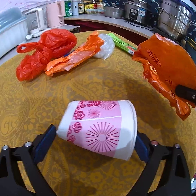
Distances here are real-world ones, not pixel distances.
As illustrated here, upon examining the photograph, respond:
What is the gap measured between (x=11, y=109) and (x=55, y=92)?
0.358 ft

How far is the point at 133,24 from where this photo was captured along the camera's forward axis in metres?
0.506

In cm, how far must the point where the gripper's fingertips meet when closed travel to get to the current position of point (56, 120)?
5.4

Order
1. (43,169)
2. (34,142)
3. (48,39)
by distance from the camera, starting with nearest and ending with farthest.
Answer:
(34,142) < (43,169) < (48,39)

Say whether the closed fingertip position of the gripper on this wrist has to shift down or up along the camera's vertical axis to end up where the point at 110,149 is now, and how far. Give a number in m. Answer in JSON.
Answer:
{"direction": "down", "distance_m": 0.019}

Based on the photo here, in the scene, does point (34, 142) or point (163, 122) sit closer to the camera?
point (34, 142)

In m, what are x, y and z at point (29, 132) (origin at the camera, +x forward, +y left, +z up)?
(0.114, 0.112, -0.058)

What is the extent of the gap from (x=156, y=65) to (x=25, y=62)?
22.3cm

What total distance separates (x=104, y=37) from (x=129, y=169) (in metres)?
0.279

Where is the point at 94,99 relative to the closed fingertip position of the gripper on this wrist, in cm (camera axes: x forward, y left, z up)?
(2.7, -0.4, 3.2)

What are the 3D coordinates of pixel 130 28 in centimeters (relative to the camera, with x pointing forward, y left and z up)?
(38.4, -18.7, 37.8)

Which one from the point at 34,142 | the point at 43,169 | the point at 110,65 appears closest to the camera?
the point at 34,142

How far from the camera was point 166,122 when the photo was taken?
0.143 metres

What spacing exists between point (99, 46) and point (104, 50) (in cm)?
4.7

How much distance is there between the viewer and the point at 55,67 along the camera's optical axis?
5.68 inches

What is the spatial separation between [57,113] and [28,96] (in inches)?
3.11

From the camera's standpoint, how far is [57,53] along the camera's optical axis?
0.175m

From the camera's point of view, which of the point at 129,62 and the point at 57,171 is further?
the point at 129,62

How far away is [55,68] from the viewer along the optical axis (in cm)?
14.4

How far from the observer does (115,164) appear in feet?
0.345

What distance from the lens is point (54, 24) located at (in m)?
0.481

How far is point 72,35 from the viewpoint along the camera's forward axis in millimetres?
160

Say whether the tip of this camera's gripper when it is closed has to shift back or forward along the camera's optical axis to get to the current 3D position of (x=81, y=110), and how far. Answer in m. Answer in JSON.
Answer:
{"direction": "back", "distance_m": 0.021}

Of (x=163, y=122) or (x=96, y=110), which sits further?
(x=163, y=122)

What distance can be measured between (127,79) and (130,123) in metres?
0.118

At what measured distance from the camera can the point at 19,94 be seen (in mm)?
149

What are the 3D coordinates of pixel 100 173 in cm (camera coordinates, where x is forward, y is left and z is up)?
(9.7, -0.5, -10.3)
